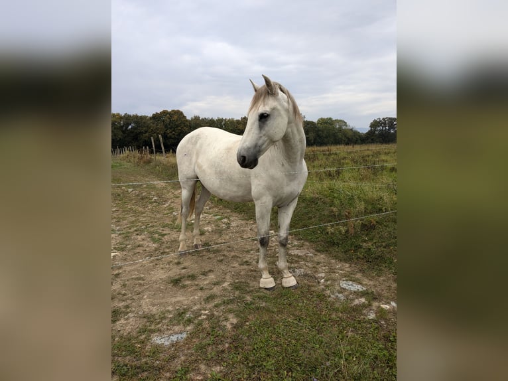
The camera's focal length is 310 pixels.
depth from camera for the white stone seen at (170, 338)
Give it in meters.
2.43 m.
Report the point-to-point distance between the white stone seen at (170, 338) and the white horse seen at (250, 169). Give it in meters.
1.62 m.
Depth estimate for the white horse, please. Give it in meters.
3.03 m.
